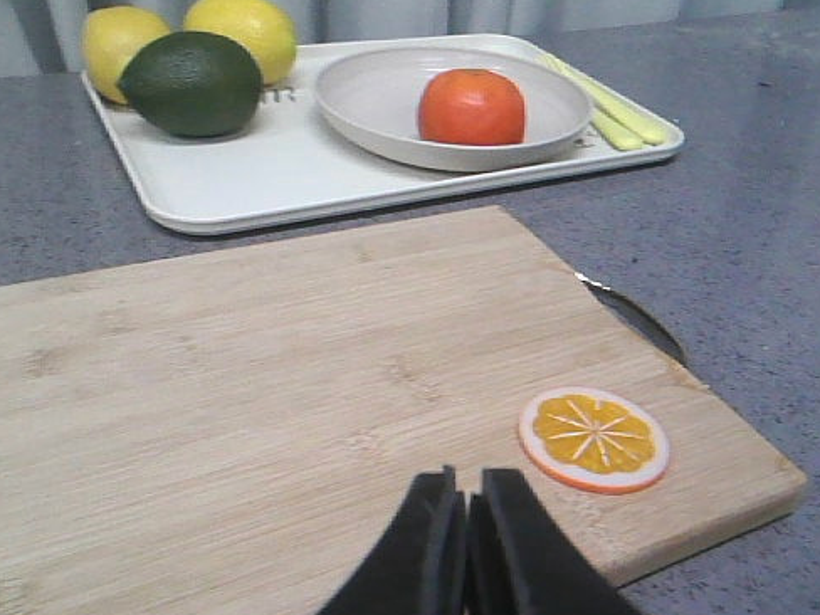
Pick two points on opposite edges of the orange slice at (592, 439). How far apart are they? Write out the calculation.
Actual size ≈ 5.7 cm
Edge pixels: (520, 422), (667, 458)
Size in pixels = √((667 − 520)² + (458 − 422)²) = 151 px
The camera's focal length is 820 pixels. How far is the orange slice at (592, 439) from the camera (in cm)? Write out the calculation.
Distance = focal length × actual size / size in pixels = 820 × 5.7 / 151 = 31.0 cm
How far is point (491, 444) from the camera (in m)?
0.315
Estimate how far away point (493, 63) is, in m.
0.663
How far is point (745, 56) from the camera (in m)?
0.824
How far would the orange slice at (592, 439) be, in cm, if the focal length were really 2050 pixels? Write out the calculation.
Distance = focal length × actual size / size in pixels = 2050 × 5.7 / 151 = 77.4 cm
